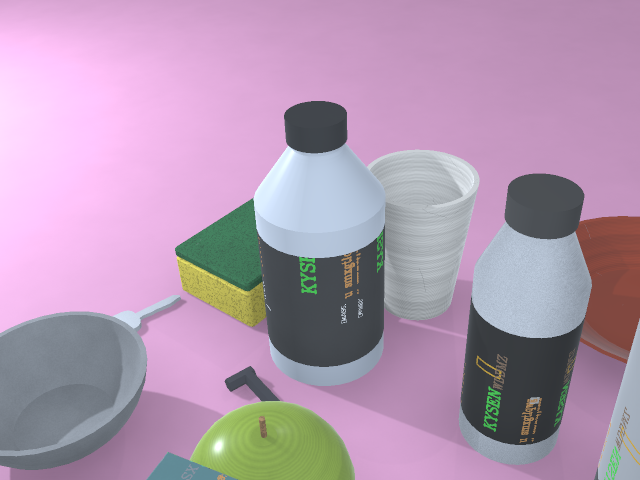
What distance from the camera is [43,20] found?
0.957m

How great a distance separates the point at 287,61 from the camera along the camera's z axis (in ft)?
2.628

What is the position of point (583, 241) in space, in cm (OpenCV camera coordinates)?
(17.3, 0.1, 47.4)

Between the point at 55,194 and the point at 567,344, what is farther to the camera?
the point at 55,194

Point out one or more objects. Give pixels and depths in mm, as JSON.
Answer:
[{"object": "hex key", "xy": [252, 383], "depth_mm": 396}]

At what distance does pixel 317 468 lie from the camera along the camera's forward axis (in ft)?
0.933

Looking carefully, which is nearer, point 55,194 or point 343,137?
point 343,137

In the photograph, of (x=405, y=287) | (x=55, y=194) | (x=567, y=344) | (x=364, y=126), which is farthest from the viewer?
(x=364, y=126)

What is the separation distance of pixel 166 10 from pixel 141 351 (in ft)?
2.320

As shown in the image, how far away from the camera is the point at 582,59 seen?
30.34 inches

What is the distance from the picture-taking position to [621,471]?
0.895 ft

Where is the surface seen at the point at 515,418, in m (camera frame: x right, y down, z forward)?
(0.091, 0.083, 0.335)

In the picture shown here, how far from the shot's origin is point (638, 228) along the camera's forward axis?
478 mm

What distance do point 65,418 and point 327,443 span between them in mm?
165

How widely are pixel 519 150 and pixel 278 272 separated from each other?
1.069 ft

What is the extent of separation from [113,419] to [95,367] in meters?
0.072

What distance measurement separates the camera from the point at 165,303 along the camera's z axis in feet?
1.513

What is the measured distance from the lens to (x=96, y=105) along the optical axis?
2.379ft
